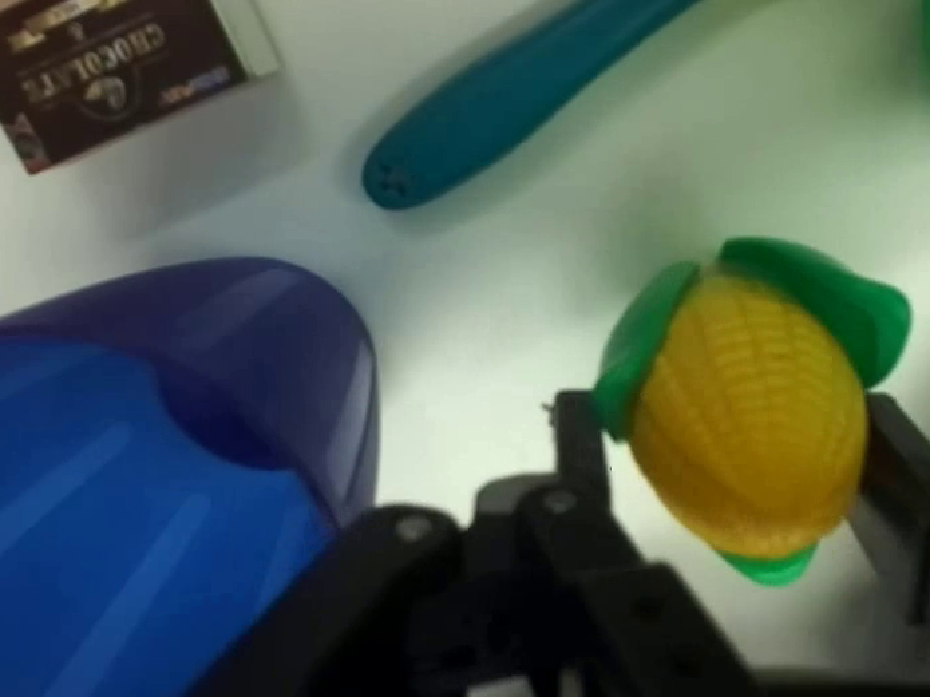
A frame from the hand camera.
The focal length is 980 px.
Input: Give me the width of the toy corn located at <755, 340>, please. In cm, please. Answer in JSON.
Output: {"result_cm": 4.6}
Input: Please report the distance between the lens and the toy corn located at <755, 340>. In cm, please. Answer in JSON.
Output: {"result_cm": 15.2}
